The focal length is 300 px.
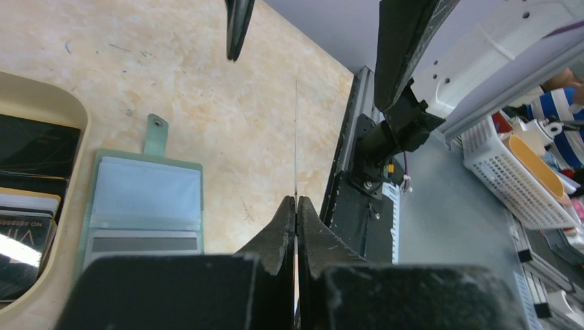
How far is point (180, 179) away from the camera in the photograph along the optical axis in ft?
1.036

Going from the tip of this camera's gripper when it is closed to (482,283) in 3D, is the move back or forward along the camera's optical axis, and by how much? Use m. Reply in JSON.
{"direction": "back", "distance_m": 0.118}

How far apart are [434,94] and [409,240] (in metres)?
0.239

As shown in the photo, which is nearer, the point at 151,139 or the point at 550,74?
the point at 151,139

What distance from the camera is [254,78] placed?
1.610ft

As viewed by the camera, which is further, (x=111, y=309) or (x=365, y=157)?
(x=365, y=157)

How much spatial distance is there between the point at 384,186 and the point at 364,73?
0.351 metres

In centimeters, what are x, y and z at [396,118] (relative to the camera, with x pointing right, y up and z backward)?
(15.3, 7.1, -45.7)

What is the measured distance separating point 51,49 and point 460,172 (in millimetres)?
826

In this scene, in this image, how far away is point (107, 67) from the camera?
0.344m

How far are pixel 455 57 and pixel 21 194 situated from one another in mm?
478

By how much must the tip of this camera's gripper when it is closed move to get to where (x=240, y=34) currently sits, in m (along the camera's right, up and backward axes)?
(-0.024, 0.075, 0.022)

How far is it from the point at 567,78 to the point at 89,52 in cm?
171.7

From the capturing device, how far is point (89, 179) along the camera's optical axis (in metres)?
0.272

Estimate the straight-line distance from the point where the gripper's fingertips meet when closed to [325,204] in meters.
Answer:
0.296

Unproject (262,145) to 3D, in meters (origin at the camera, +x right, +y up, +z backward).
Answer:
(-0.048, 0.028, -0.422)

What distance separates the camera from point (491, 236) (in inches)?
26.42

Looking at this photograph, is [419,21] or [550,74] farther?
[550,74]

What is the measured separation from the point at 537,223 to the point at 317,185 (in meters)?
0.706

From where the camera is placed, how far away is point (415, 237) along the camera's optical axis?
0.507 metres

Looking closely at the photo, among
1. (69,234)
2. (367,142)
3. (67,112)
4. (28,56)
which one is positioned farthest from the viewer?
(367,142)

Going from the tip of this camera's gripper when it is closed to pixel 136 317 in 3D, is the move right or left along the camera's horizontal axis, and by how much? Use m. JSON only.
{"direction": "left", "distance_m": 0.016}

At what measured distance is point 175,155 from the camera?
336mm

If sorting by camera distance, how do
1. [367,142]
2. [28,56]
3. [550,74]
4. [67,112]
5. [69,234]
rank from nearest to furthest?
[69,234]
[67,112]
[28,56]
[367,142]
[550,74]

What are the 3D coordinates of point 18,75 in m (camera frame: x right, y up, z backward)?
(-0.229, 0.074, -0.241)

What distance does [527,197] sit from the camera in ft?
2.441

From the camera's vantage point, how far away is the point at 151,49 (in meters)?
0.395
